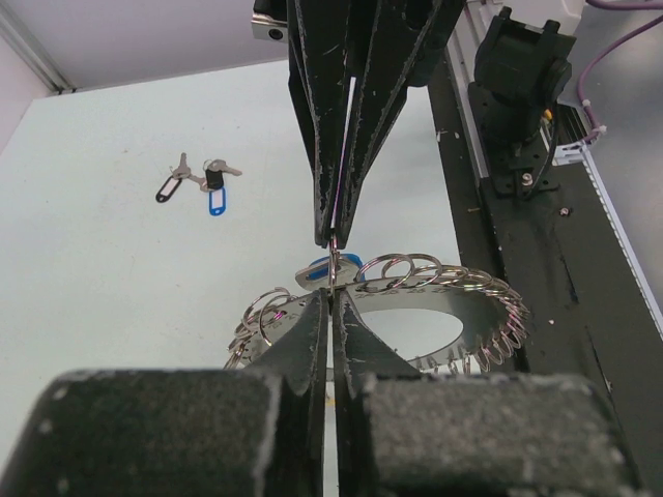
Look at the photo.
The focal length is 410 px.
**Question:** Looking at this photo, what's the depth of the table at [104, 290] (metres)?
**Answer:** 0.493

**Question:** Work out whether pixel [233, 262] or the keys at [198, 178] is the more distant one.
**Answer:** keys at [198, 178]

**Question:** Compute the depth of pixel [436, 144] in camera coordinates. Answer in metres.
**Answer:** 0.530

**Question:** Find the real distance, not the image one, between the keys at [198, 178] and the table at [104, 290]. Answer in metres.
**Answer:** 0.190

**Question:** From where the camera is, is pixel [450, 185] the more distant one compared to pixel [359, 99]? True or false?
**Answer:** True.

